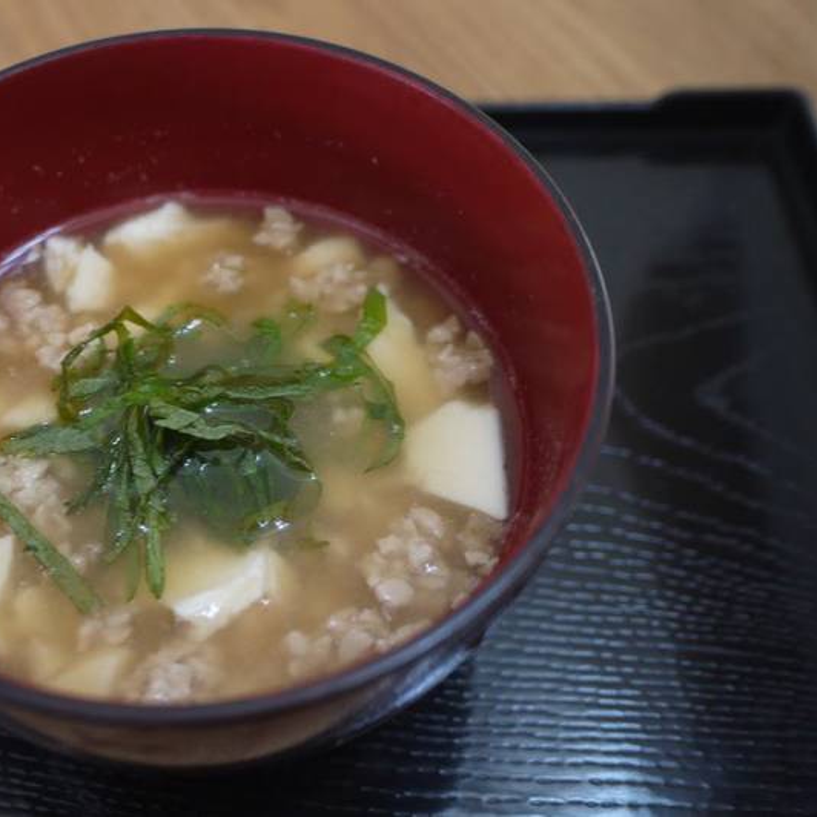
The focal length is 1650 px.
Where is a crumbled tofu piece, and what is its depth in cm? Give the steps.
Location: (220, 582)
Endpoints: (163, 596), (286, 567)
Apparent size = √((286 - 163)² + (596 - 567)²) = 126 px
Real size ≈ 1.8 cm
Depth = focal length × real size / apparent size = 1650 × 1.8 / 126 = 23.6 cm
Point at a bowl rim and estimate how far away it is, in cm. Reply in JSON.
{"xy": [217, 710], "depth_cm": 18.6}
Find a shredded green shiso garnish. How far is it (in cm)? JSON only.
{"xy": [191, 433], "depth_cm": 23.4}
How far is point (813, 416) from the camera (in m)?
0.26
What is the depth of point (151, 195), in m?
0.28
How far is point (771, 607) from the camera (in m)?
0.24
